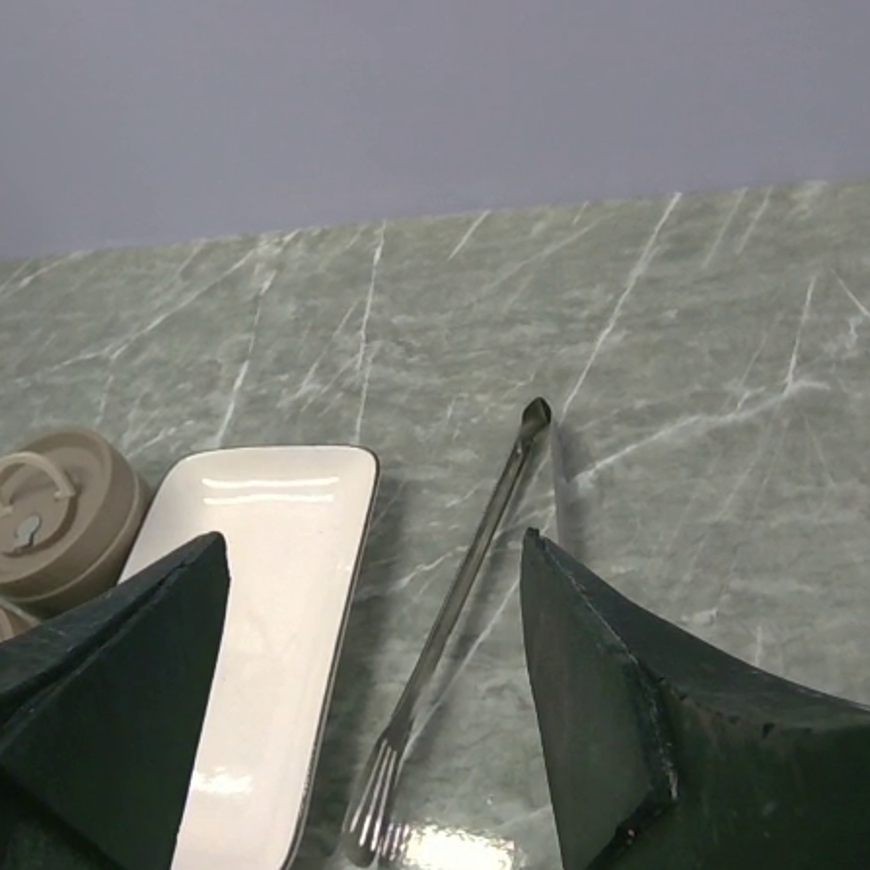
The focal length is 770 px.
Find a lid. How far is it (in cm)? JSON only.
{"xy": [55, 501], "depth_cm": 47.2}
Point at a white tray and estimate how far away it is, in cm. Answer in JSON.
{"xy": [289, 507], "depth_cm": 47.6}
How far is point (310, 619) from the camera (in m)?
0.423
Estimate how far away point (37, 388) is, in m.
0.671
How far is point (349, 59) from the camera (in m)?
0.573
